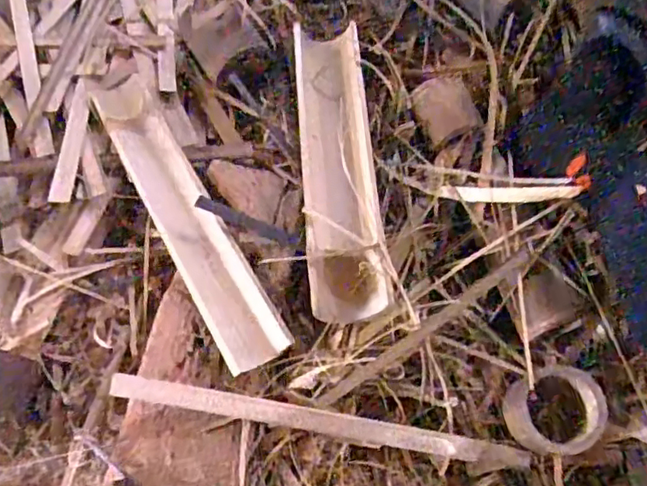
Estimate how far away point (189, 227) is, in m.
0.63
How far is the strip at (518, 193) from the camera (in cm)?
61.0
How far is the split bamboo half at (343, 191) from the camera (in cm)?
65.6
